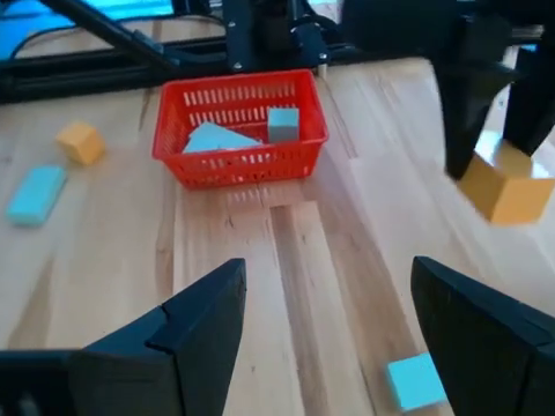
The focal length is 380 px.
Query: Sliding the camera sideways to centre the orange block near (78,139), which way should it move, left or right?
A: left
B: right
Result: A
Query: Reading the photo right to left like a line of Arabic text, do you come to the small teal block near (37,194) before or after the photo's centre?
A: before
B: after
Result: B
